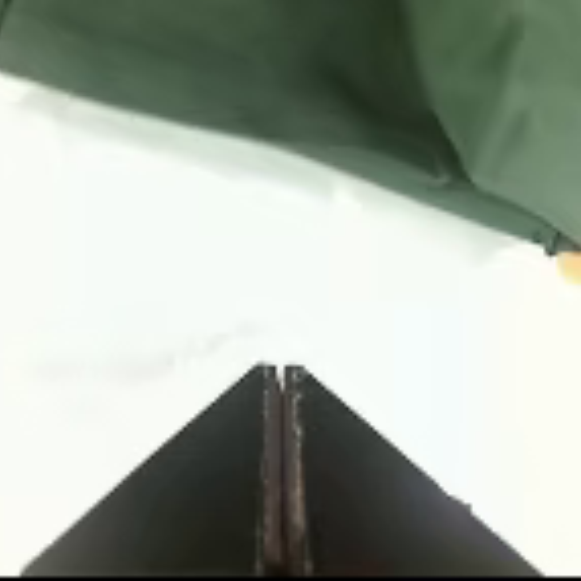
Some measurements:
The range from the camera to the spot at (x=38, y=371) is 12.7 inches.
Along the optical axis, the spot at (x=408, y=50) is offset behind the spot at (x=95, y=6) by 2.5 inches.
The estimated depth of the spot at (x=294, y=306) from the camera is 14.6 inches.
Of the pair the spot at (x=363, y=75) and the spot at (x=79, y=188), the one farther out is the spot at (x=363, y=75).
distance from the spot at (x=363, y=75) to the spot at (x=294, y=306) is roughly 3.6 inches
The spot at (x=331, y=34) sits 14.2 inches from the camera.
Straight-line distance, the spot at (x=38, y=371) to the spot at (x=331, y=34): 6.4 inches.
